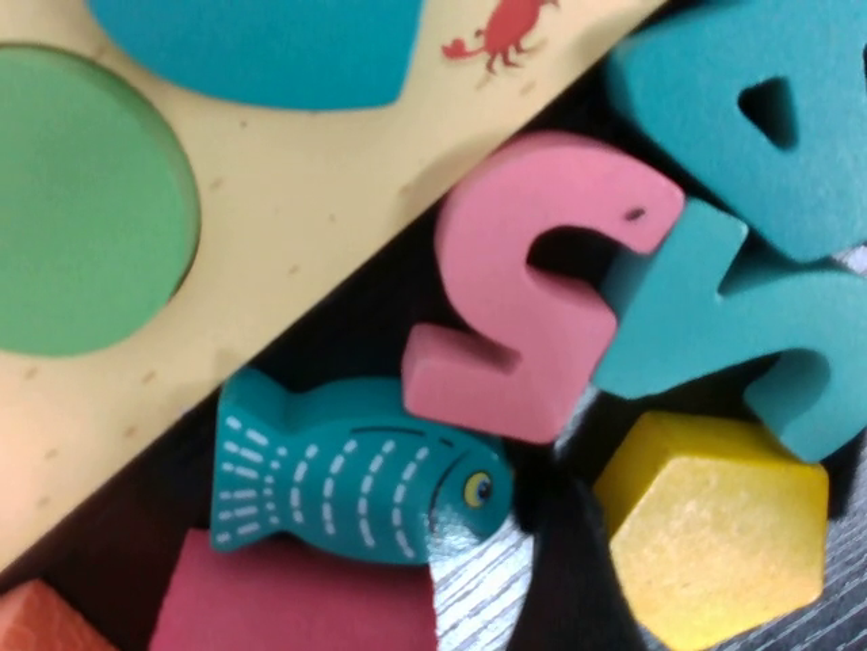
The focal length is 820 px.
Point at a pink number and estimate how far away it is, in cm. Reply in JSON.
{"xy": [535, 290], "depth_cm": 9.9}
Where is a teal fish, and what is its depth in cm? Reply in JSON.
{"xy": [359, 480], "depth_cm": 10.6}
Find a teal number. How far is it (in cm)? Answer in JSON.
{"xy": [757, 202], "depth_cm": 9.7}
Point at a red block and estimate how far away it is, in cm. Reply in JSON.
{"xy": [285, 605], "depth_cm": 11.0}
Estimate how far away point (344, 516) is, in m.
0.11
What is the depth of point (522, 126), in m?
0.10
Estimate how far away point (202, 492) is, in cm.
11.9
